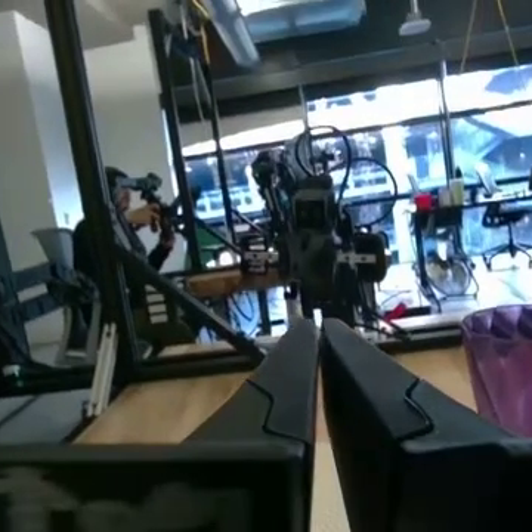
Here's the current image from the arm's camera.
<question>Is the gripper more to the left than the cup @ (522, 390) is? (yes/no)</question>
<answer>yes</answer>
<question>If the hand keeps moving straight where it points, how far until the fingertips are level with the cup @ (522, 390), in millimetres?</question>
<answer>about 175 millimetres</answer>
